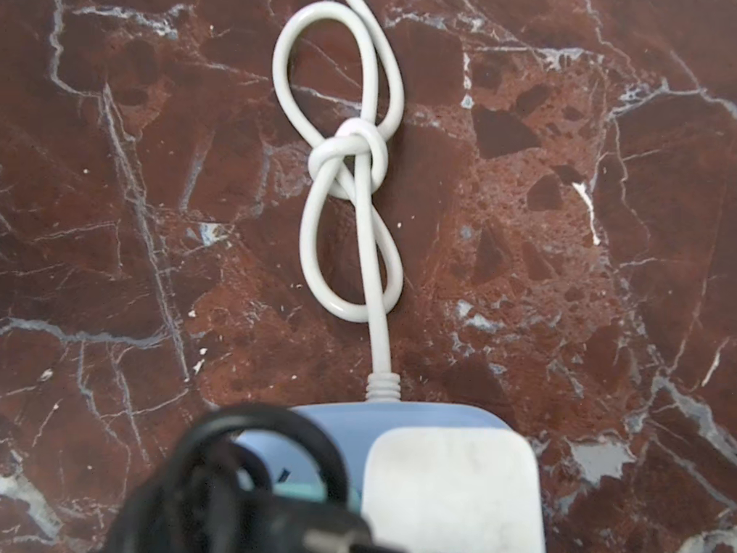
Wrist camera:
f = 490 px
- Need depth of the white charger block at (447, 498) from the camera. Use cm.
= 7.9
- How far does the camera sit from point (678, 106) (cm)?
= 20.0
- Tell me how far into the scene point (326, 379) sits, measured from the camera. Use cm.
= 18.5
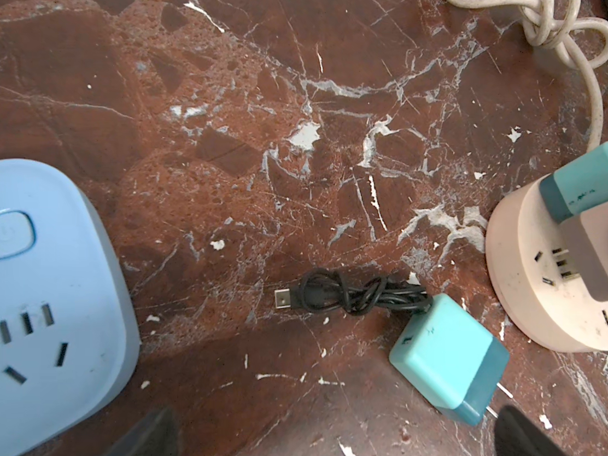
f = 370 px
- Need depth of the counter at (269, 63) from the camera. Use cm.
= 22.5
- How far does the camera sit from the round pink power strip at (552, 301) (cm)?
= 18.9
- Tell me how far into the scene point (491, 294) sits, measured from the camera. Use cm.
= 21.4
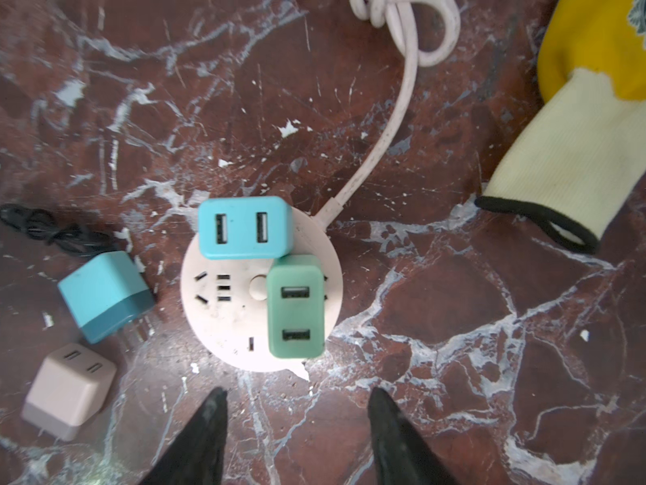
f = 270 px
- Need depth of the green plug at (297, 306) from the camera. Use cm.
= 12.1
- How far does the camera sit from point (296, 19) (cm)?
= 18.3
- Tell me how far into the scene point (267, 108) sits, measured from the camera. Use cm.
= 18.6
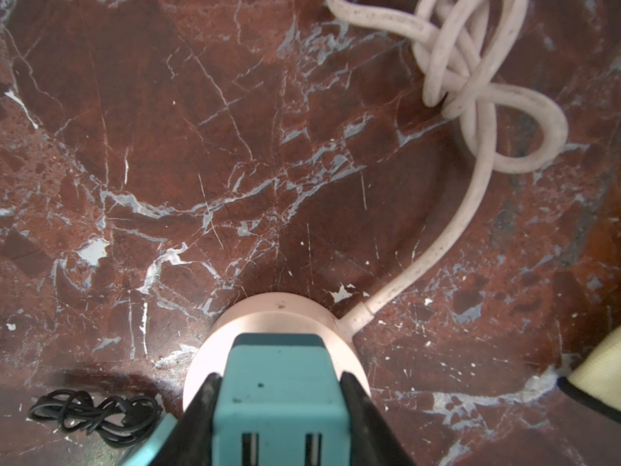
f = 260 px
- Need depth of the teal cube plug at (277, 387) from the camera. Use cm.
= 8.0
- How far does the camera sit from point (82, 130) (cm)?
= 14.3
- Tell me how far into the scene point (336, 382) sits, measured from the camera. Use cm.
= 8.5
